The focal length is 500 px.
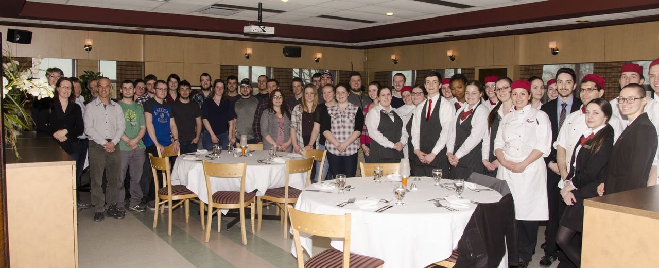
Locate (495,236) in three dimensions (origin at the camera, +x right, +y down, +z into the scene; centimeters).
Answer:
(94, 59, 286)

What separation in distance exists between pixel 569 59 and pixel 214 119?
25.5 ft

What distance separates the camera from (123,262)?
4.42 metres

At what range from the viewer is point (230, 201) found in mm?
4844

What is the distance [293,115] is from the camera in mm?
6398

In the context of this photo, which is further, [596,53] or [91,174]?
[596,53]

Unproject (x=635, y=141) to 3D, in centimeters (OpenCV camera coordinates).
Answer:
(200, 5, 328)

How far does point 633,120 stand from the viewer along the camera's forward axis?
3.38m

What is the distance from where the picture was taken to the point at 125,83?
612cm

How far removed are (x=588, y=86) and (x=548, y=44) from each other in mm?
7372

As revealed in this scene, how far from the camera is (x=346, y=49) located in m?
15.0

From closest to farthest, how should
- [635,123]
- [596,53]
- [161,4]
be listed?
[635,123], [161,4], [596,53]

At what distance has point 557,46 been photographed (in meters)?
10.9

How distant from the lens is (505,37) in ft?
38.5

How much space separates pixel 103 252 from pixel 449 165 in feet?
11.6

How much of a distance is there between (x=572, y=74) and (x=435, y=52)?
28.6ft

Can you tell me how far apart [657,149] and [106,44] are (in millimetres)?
11047

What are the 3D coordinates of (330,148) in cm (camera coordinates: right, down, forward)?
(2, 17, 590)

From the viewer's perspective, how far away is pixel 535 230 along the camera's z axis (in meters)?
4.30

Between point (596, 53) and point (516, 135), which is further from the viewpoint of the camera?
point (596, 53)

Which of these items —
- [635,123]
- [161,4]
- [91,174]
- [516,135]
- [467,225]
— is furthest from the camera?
[161,4]

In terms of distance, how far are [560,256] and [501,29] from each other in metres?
7.83

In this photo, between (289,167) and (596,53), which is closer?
(289,167)
